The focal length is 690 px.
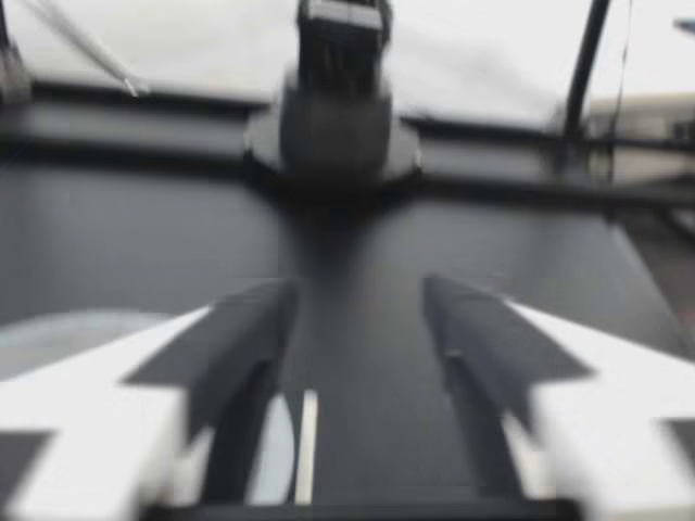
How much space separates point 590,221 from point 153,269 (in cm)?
44.9

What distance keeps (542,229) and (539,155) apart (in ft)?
0.623

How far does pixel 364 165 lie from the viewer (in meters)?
0.719

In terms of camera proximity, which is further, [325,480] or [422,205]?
[422,205]

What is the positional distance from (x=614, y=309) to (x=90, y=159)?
553mm

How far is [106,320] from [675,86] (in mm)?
962

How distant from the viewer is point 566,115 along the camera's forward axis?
0.916 m

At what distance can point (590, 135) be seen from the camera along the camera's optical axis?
3.010 ft

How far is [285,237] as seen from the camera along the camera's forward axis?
654mm

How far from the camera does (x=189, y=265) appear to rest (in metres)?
0.600

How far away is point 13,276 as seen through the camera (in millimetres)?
564

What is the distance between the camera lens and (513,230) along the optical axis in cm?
70.8

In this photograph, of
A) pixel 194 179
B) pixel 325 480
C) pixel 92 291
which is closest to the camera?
pixel 325 480

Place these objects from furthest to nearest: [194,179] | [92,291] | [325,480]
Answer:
[194,179], [92,291], [325,480]

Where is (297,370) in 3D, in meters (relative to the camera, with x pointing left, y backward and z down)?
(0.052, -0.502, 0.083)

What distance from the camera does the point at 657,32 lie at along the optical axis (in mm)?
1313

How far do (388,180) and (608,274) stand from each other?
0.238 m

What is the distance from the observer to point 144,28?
891mm

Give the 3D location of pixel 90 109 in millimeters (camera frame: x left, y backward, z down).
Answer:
(344, -856, -183)

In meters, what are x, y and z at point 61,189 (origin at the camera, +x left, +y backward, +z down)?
(0.306, -0.689, -0.067)

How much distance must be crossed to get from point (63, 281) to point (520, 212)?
0.454 meters

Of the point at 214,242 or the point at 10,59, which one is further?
the point at 10,59
